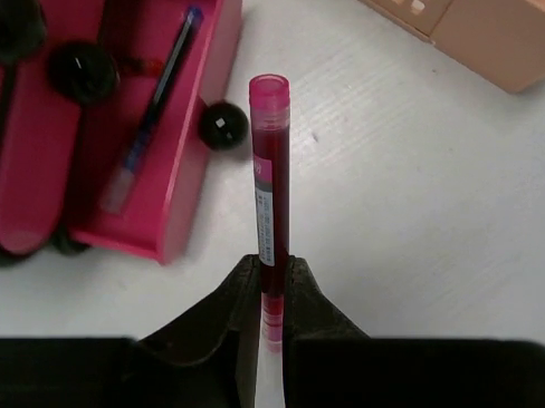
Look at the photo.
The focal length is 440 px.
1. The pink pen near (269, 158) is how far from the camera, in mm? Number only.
112
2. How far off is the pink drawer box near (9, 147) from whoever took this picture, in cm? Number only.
18.8
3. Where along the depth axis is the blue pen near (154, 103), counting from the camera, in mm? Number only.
280
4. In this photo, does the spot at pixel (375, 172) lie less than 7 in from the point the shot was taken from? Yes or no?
No.
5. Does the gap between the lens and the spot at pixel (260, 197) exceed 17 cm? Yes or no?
No.
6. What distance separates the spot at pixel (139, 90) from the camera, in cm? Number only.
29.0
